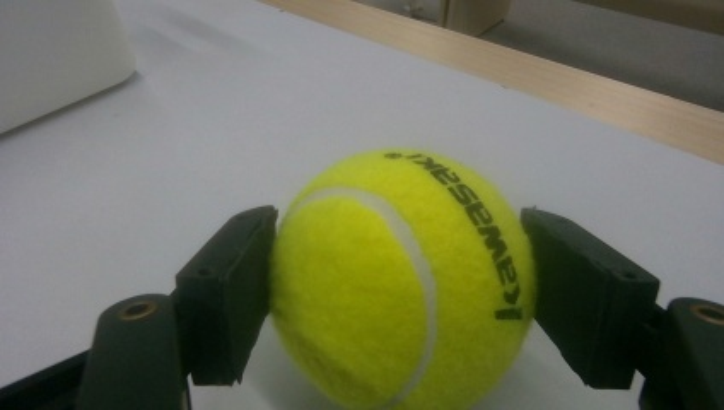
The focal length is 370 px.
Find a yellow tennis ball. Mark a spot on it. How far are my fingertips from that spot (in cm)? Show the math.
Where the fingertips would meet: pixel (390, 233), depth ~ 11.2 cm
Yellow tennis ball: pixel (403, 275), depth ~ 6.8 cm
Ahead = object depth - fingertip depth = 6.8 - 11.2 = -4.4 cm
Right of the fingertips ~ -0.1 cm
Down from the fingertips ~ 0.4 cm
Total distance = sqrt(ahead**2 + right**2 + down**2) = sqrt((-4.4)**2 + (-0.1)**2 + 0.4**2) = 4.4 cm
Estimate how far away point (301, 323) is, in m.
0.08
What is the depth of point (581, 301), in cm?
7.2
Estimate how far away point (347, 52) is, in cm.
26.1
